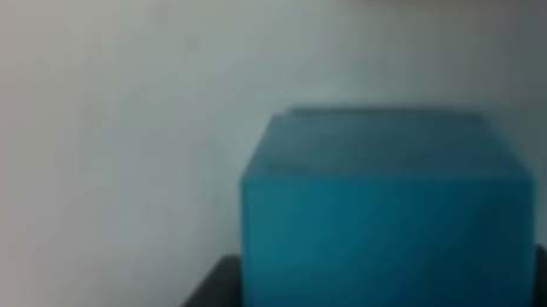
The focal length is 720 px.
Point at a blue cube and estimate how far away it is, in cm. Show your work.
Pixel: (389, 237)
Edge pixels: (243, 251), (533, 251)
Size in pixels = 533 − 243 = 290 px
Physical size ≈ 4.2 cm
Distance from the camera = focal length × physical size ÷ size in pixels = 720 × 4.2 ÷ 290 = 10.4 cm
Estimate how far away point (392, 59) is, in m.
0.140
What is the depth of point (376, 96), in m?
0.142
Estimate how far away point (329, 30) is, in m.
0.138
